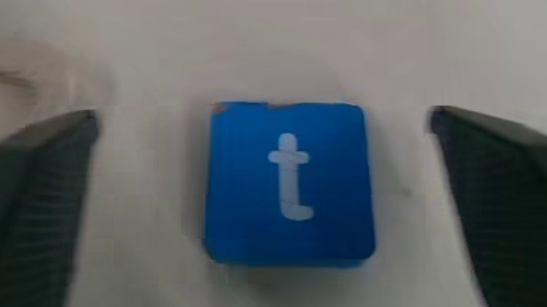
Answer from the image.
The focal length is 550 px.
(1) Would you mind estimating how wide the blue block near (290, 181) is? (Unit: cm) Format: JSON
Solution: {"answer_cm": 3.0}
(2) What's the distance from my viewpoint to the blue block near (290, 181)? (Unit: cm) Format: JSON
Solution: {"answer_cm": 10.5}
